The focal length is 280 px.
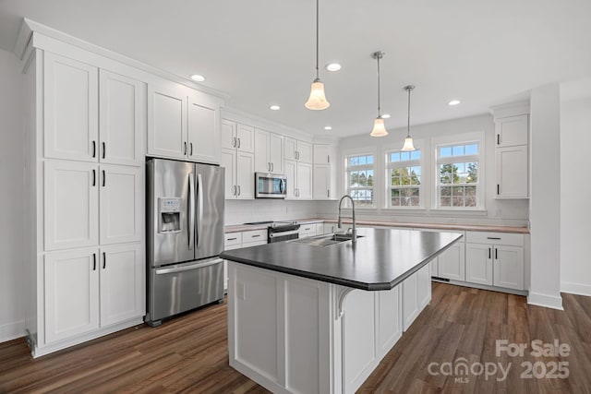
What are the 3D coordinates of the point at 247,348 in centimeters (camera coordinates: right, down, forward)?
(-35, 110, 206)

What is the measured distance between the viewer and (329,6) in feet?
6.48

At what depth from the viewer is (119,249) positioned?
273cm

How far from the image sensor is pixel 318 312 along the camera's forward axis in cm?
164

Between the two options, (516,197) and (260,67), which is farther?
(516,197)

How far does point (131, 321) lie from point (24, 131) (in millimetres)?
2096

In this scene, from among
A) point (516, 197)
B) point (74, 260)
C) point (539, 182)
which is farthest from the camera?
point (516, 197)

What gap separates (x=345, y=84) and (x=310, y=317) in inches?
104

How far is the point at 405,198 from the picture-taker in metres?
5.41

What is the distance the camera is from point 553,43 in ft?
8.10

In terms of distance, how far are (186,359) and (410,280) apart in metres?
2.12

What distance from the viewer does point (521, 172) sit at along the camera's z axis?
4.02 metres

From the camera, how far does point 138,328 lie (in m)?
2.87

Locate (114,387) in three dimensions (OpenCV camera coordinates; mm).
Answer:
(-1248, 1315, 1958)

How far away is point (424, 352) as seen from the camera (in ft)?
7.80

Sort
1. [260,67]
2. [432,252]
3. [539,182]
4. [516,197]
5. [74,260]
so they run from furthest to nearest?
[516,197] > [539,182] > [260,67] > [74,260] > [432,252]

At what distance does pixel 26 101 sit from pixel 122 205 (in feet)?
4.15

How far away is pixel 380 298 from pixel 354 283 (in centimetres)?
96

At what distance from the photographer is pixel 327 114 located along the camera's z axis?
4.55 metres

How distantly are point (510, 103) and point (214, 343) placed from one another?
481 centimetres

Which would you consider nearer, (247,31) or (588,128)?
(247,31)

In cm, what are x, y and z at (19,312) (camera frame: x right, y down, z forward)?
(-261, 109, 268)

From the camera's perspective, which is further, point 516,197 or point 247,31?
point 516,197
